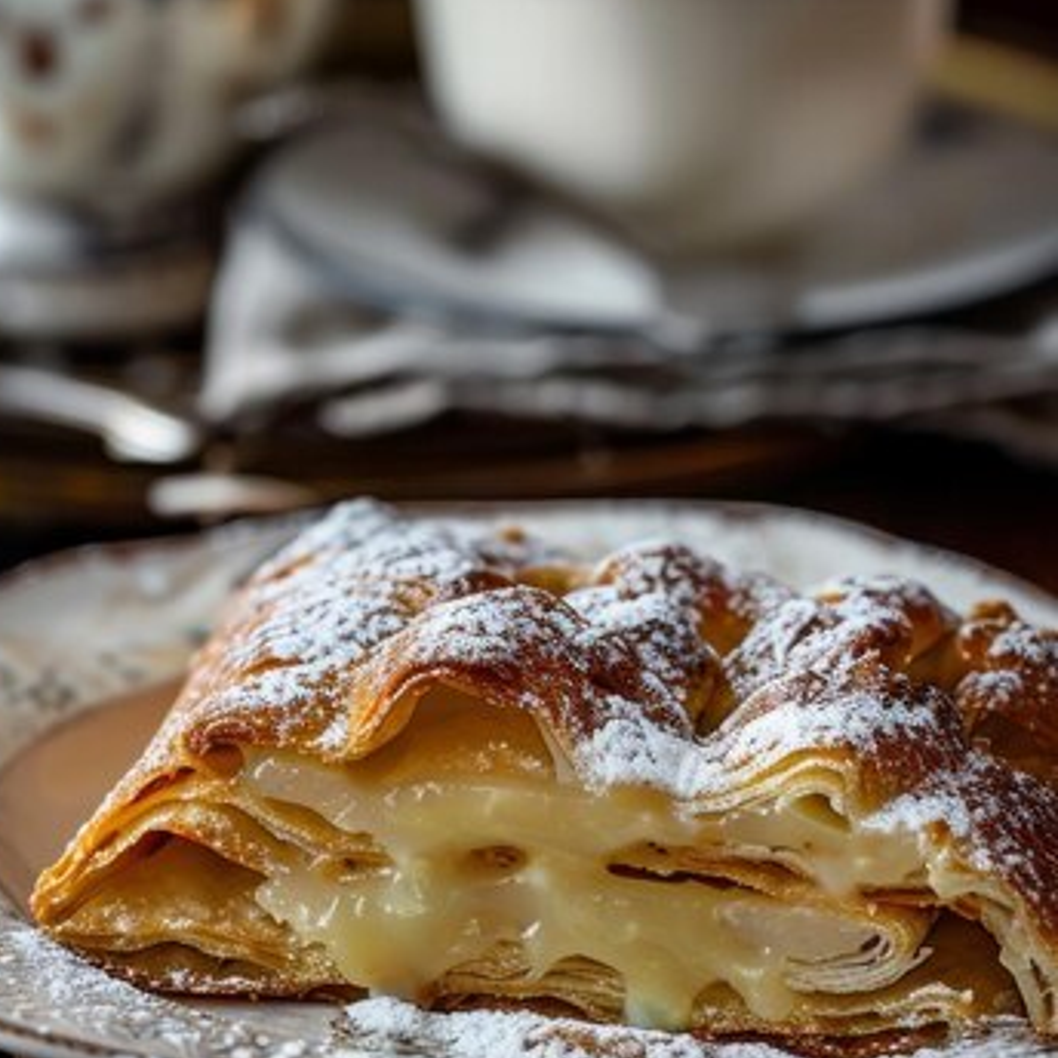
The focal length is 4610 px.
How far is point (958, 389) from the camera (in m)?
0.68
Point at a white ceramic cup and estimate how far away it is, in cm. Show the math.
Pixel: (690, 23)
Edges: (419, 16), (948, 4)
Span in pixels = sqrt((948 - 419)^2 + (16 - 4)^2) = 529 px
Physical span ≈ 8.3 cm
Distance from the camera = focal length * physical span / span in pixels = 4610 * 8.3 / 529 = 72.3 cm
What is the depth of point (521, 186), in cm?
75.0
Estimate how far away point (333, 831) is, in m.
0.52
